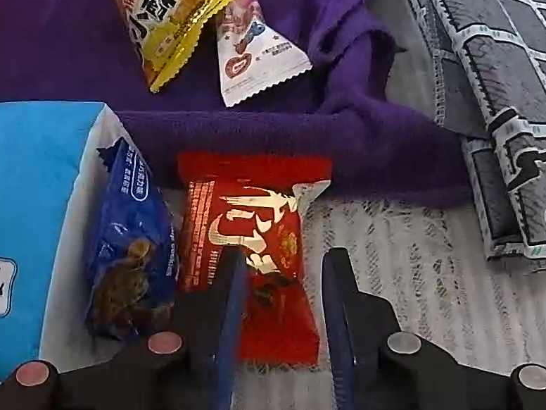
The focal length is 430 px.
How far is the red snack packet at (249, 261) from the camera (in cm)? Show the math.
Real size: about 6.9 cm
Opposite edges: (245, 360), (254, 156)
Size in the image = sqrt((254 - 245)^2 + (360 - 156)^2) = 204 px
Depth = focal length * real size / size in the image = 430 * 6.9 / 204 = 14.5 cm
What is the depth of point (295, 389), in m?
0.126
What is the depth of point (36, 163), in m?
0.107
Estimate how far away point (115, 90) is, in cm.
19.5
